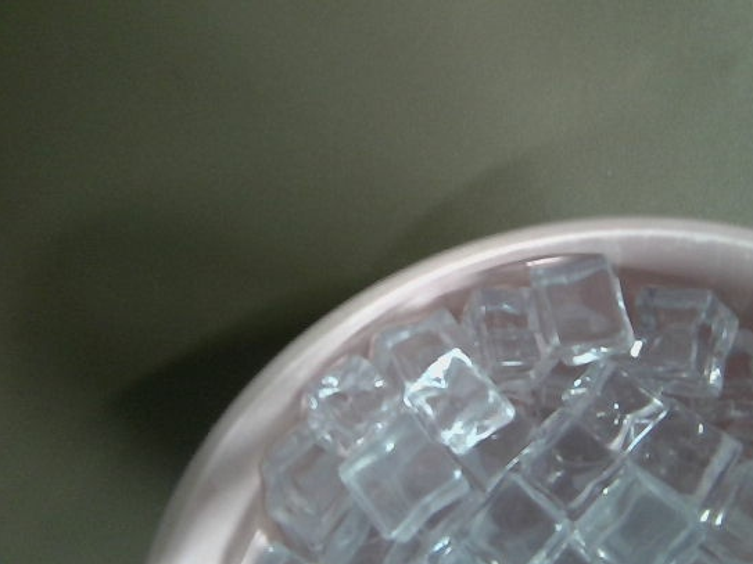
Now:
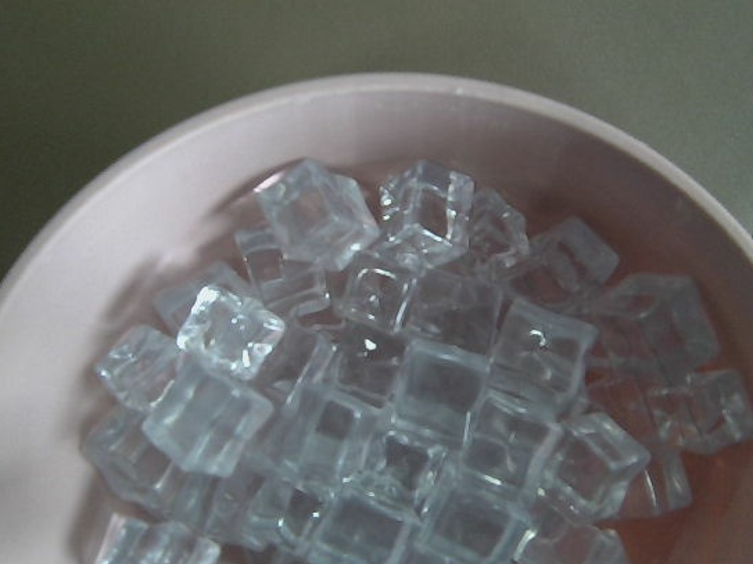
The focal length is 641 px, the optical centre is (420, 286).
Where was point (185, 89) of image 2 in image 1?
[436, 103]
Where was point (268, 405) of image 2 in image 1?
[464, 483]
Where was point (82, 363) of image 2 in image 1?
[300, 384]
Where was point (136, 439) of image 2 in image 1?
[318, 471]
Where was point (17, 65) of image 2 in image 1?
[275, 21]
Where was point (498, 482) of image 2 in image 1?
out of view
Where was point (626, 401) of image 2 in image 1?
out of view
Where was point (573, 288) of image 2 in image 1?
out of view
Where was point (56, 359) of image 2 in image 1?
[289, 381]
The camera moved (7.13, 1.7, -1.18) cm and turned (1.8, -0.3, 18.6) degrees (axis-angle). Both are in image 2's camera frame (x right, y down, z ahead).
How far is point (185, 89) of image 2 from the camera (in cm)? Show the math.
In image 1: (436, 103)
Lens distortion: small
Without the rotation = (436, 103) rotated by (-1.8, 0.3, -18.6) degrees = (384, 128)
Disparity in x = 384 − 185 = 199 px
Pixels from centre = 384 − 420 = -36 px
Depth = (focal length × move right − pixels from centre × move ahead) ÷ disparity = (641 × 7.13 − (-36) × (-1.18)) ÷ 199 = (4570.33 − 42.48) ÷ 199 = 4527.85 ÷ 199 = 22.8 cm
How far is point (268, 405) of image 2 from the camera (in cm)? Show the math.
In image 1: (464, 483)
Lens distortion: small
Without the rotation = (464, 483) rotated by (-1.8, 0.3, -18.6) degrees = (532, 480)
Disparity in x = 532 − 268 = 264 px
Pixels from centre = 532 − 420 = 112 px
Depth = (focal length × move right − pixels from centre × move ahead) ÷ disparity = (641 × 7.13 − 112 × (-1.18)) ÷ 264 = (4570.33 − (-132.16)) ÷ 264 = 4702.49 ÷ 264 = 17.8 cm
